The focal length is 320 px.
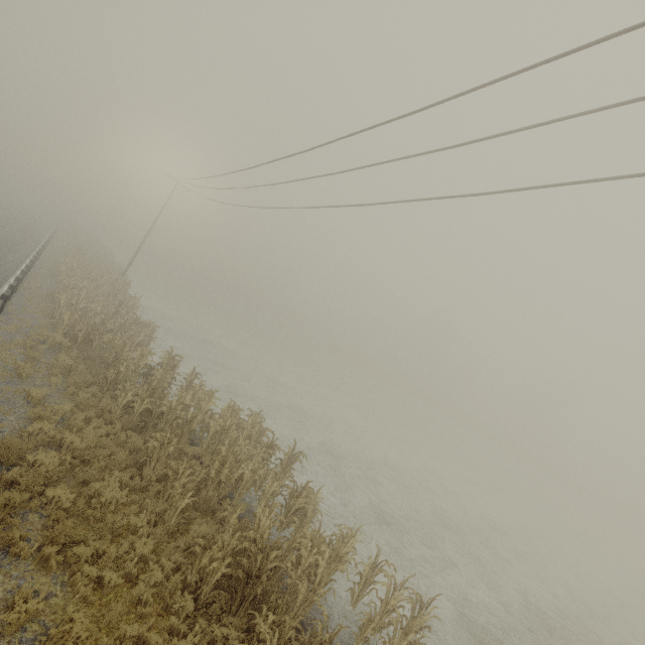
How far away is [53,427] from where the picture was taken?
9.24 meters

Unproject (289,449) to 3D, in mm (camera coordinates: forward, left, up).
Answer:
(12852, 1305, -5080)

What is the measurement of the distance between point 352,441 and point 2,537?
749 inches

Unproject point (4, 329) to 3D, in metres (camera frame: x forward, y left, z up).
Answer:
(13.79, 13.60, -0.28)

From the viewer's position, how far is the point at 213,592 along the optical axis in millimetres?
6930

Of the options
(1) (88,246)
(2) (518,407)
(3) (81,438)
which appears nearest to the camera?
(3) (81,438)

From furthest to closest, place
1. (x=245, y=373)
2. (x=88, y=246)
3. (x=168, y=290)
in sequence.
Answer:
(x=168, y=290) > (x=88, y=246) > (x=245, y=373)

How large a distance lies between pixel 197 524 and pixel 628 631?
21.5m

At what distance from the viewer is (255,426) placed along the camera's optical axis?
1386 centimetres

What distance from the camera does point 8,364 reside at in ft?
38.0

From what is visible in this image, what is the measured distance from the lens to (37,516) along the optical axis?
7.08 metres

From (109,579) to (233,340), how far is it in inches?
1207

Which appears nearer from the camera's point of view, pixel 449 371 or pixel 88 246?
pixel 88 246

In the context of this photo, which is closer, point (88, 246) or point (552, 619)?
point (552, 619)

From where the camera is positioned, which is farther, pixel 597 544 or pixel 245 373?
pixel 597 544

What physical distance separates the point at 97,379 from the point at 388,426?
26730 mm

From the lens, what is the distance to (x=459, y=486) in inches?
984

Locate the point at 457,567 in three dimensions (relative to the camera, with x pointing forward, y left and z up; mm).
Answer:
(13664, -5700, -10397)

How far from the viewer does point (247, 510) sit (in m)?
10.8
